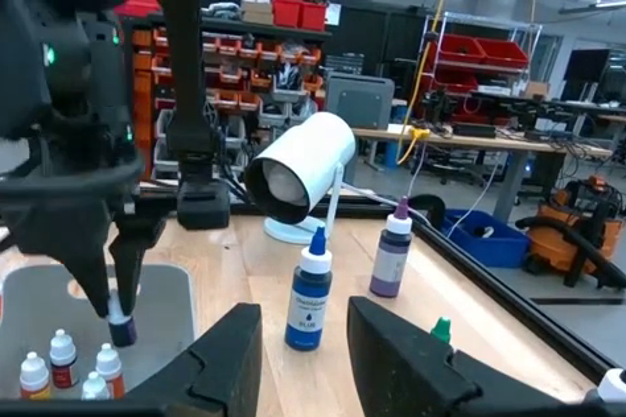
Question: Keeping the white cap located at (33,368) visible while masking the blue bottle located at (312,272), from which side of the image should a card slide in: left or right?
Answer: right

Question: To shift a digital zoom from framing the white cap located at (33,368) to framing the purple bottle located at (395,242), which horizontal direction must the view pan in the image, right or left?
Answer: right

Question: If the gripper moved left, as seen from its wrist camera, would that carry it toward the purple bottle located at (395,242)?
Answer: no

